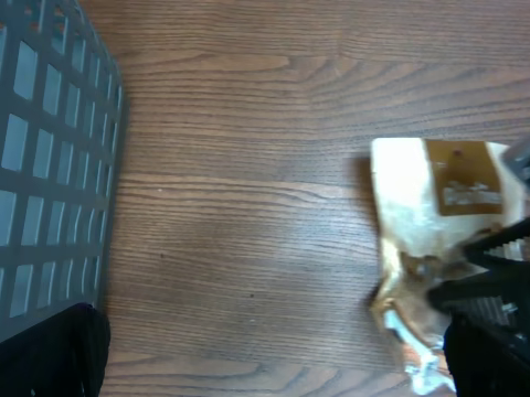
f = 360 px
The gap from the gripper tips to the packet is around 24.6 cm.
